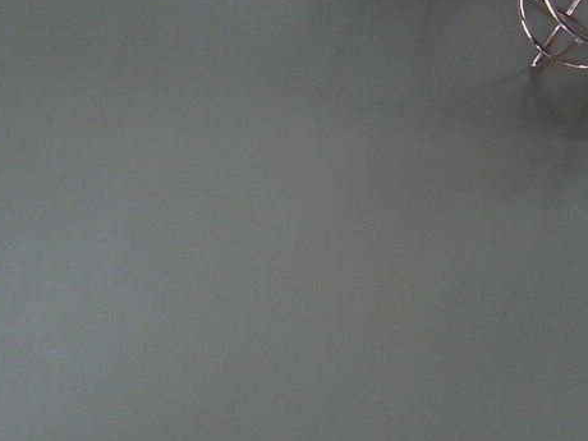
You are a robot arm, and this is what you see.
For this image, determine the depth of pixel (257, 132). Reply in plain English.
The camera is separated from pixel (257, 132) by 18.3 in.
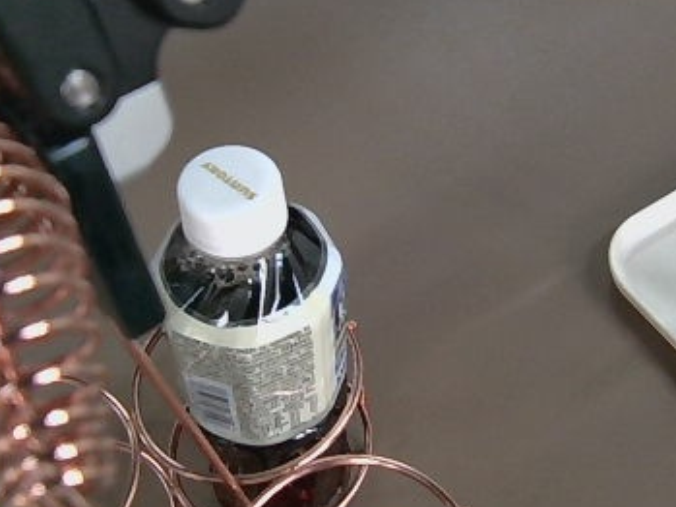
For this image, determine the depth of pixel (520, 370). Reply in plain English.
The camera is separated from pixel (520, 370) by 17.4 in.
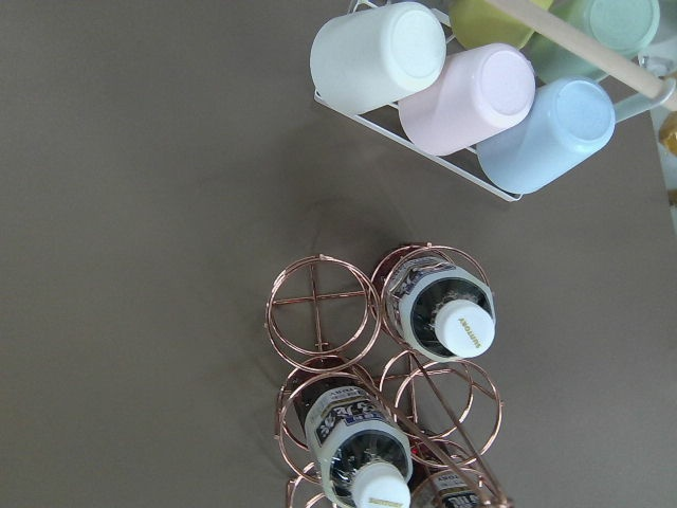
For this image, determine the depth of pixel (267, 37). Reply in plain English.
The camera is separated from pixel (267, 37) by 18.8 in.
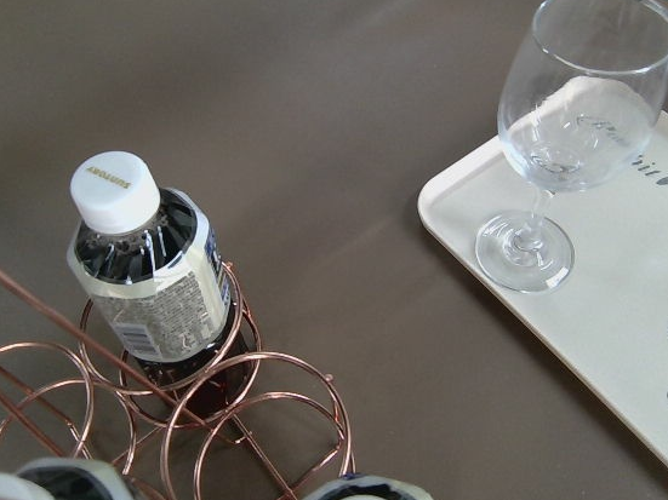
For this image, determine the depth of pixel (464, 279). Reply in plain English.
The camera is separated from pixel (464, 279) by 16.2 in.
